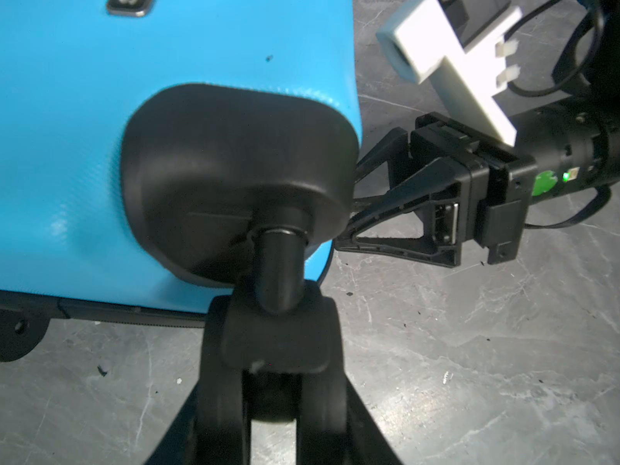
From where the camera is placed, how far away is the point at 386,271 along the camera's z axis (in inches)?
12.05

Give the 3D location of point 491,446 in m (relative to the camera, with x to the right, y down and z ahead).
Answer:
(0.170, 0.190, 0.268)

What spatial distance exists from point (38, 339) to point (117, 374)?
0.074 metres

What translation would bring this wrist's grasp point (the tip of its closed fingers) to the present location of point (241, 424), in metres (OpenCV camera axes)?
(-0.003, -0.010, -0.035)

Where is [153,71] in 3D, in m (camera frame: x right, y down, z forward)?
(-0.049, -0.047, 0.076)

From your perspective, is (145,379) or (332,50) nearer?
(332,50)

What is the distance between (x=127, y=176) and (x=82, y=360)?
276mm

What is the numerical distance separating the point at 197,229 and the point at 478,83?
173 mm

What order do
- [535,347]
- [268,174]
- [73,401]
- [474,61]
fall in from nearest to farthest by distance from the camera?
[268,174], [474,61], [73,401], [535,347]

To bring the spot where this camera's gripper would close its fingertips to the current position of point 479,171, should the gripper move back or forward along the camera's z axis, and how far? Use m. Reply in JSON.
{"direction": "forward", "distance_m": 0.066}

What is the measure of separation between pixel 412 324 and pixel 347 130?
264 millimetres

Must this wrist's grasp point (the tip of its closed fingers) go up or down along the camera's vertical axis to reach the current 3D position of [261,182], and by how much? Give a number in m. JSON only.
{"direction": "up", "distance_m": 0.063}

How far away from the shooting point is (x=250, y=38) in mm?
80

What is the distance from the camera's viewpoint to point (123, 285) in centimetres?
9.3

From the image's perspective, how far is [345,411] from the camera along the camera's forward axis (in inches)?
2.47

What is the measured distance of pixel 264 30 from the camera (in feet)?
0.269

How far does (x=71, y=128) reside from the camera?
0.074m

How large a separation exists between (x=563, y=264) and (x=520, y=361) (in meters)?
0.124

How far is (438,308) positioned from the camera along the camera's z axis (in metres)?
0.302

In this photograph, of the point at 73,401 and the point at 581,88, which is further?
the point at 73,401

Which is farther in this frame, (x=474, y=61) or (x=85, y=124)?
(x=474, y=61)

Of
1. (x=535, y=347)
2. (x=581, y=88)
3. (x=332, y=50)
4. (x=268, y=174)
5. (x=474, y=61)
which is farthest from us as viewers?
(x=535, y=347)

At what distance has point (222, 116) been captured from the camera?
0.069m

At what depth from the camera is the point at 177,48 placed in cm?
7.9

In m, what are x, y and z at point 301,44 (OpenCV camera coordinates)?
(-0.003, -0.055, 0.081)

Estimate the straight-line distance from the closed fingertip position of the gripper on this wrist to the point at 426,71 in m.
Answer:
0.166

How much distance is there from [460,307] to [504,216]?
17.0cm
